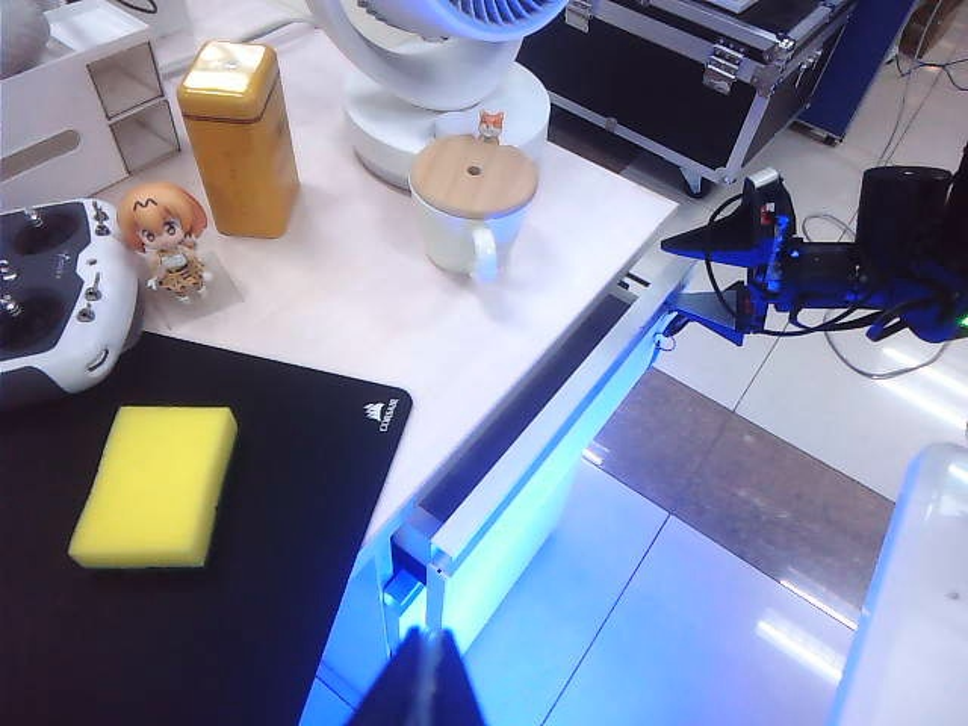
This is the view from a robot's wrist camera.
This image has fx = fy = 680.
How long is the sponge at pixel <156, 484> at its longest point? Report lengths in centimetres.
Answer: Somewhere around 10.1 centimetres.
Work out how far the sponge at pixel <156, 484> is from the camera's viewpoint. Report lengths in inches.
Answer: 16.2 inches.
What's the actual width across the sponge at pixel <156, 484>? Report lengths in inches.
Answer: I'd estimate 2.8 inches.
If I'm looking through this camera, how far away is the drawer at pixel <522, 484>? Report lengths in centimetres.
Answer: It's about 49.9 centimetres away.
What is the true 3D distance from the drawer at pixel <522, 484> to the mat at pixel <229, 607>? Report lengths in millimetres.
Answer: About 207 millimetres.
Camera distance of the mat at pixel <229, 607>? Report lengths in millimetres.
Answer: I'd say 403 millimetres.
